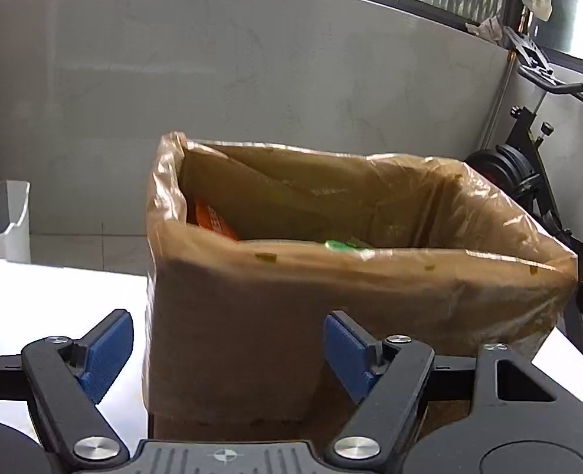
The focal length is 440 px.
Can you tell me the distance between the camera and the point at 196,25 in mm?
1278

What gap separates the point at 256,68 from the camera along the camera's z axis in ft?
4.682

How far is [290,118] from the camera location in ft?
5.152

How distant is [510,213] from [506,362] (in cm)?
30.3

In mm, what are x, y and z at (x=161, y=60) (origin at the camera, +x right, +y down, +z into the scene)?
(-404, -566, 1293)

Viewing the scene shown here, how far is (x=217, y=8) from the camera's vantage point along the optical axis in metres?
1.275

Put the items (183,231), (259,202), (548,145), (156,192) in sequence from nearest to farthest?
(183,231) → (156,192) → (259,202) → (548,145)

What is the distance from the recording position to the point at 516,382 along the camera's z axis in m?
0.085

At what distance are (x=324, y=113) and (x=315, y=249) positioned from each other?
1479mm

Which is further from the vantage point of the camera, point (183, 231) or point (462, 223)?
point (462, 223)

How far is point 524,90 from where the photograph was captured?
1.710m

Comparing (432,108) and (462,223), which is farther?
(432,108)

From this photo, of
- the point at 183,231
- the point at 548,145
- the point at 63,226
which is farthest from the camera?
the point at 548,145

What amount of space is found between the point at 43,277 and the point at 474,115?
1924mm

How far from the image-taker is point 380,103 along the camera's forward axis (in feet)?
5.518

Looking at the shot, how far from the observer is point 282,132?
5.212ft

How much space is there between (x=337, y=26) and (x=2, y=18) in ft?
3.747

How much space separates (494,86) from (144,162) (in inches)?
62.50

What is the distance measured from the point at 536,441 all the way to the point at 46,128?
150.1 cm

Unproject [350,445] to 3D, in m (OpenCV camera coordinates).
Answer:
(0.010, 0.033, 0.065)

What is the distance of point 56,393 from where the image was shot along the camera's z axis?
0.233 ft

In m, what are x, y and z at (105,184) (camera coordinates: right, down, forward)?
(-0.641, -0.180, 1.428)

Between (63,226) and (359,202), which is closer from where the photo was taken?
(359,202)
